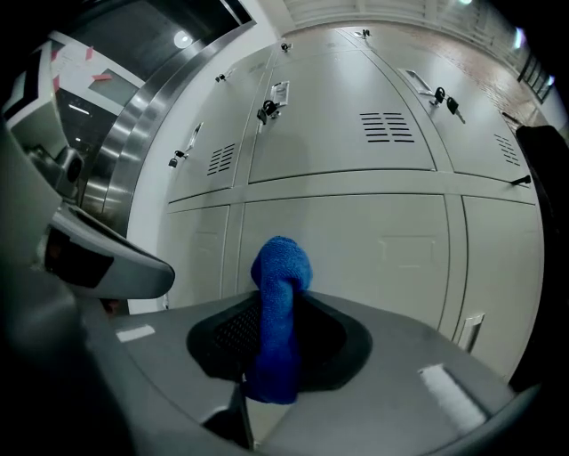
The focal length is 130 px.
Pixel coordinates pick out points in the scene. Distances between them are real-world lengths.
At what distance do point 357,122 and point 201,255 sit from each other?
33.0 cm

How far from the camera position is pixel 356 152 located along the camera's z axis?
145 millimetres

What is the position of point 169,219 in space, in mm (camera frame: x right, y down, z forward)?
(-307, -18, 294)

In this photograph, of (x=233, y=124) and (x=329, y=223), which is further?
(x=233, y=124)

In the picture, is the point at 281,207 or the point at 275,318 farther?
the point at 281,207

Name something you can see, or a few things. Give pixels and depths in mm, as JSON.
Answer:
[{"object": "blue cloth", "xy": [280, 260], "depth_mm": 91}, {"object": "locker doors", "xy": [355, 236], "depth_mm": 132}]

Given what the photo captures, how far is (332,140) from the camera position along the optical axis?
0.159m

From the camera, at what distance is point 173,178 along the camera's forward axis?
0.330 metres

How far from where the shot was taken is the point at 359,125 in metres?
0.147

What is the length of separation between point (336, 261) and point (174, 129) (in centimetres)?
61.4

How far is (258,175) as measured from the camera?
19.6cm

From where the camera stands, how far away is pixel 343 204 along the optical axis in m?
0.142

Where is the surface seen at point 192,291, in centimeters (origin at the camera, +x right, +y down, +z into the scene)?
(-17.7, 12.6, 21.5)

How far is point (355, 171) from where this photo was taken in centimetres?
14.2

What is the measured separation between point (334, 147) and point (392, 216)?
4.41 inches

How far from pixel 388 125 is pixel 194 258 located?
1.262 feet

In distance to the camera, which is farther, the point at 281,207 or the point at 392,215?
the point at 281,207

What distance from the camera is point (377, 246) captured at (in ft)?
0.398
